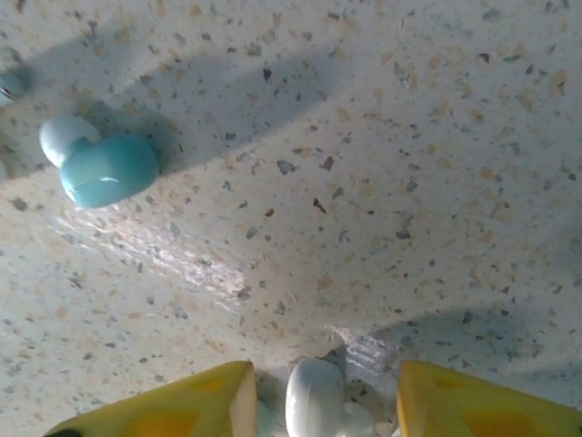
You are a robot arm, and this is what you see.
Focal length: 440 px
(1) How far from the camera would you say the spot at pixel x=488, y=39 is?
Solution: Its depth is about 8.9cm.
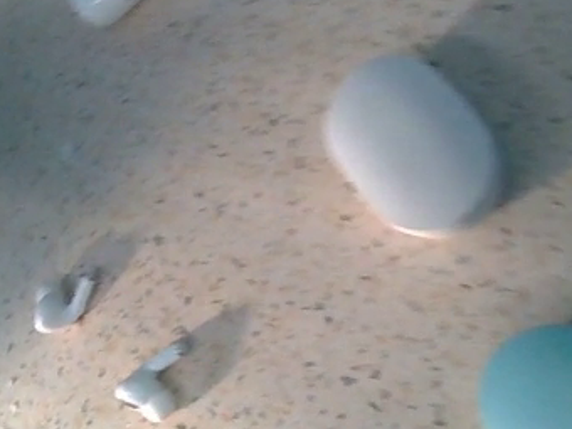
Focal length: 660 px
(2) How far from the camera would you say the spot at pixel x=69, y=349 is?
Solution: Its depth is about 27.9cm.
